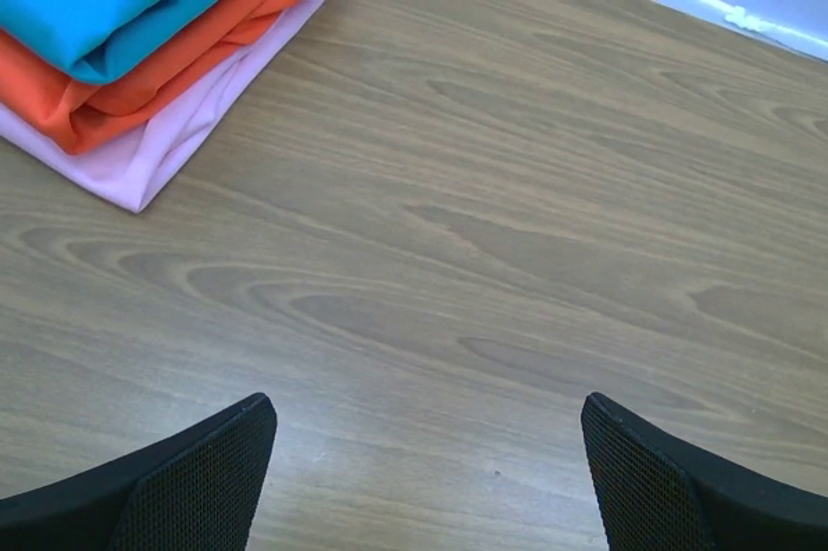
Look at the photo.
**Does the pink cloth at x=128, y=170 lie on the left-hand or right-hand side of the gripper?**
Left.

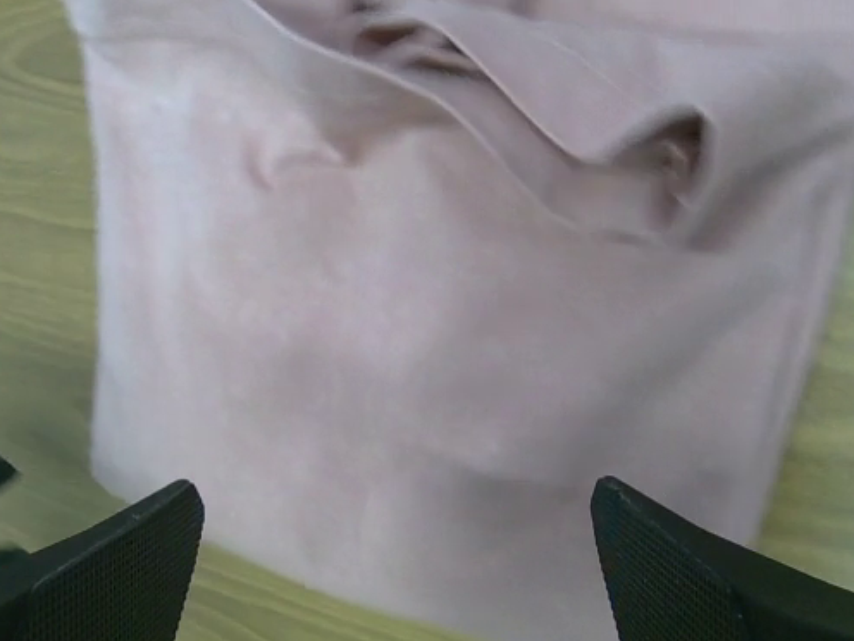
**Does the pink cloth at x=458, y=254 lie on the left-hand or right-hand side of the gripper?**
Right.

